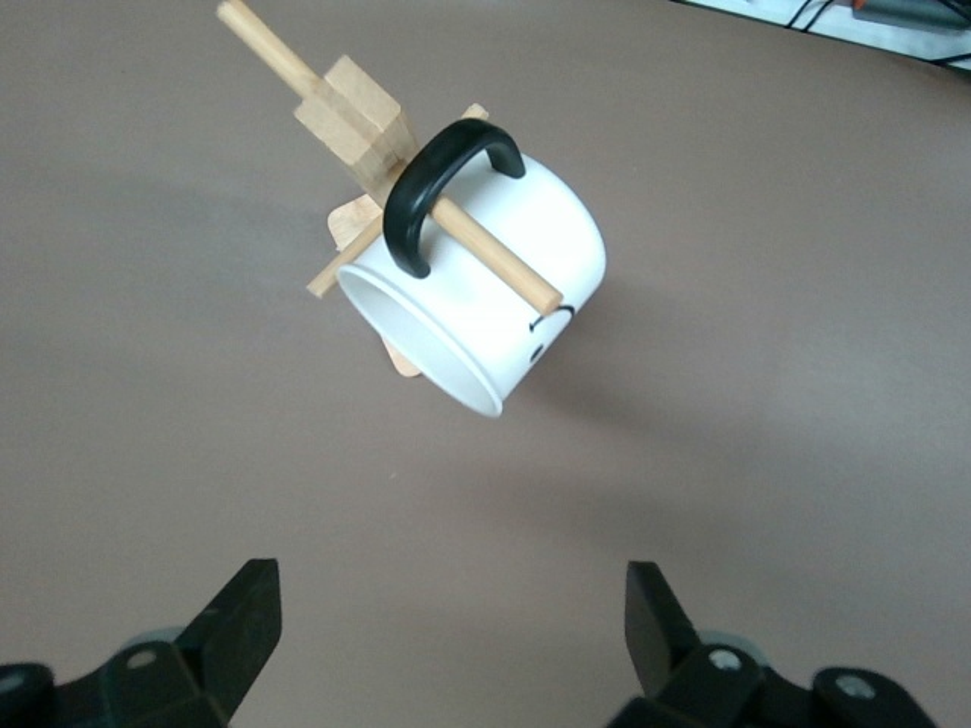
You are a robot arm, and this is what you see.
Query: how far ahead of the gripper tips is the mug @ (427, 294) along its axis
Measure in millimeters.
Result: 69mm.
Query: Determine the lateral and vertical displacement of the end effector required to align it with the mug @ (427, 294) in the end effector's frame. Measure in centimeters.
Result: Left: 1.4cm, then up: 8.5cm.
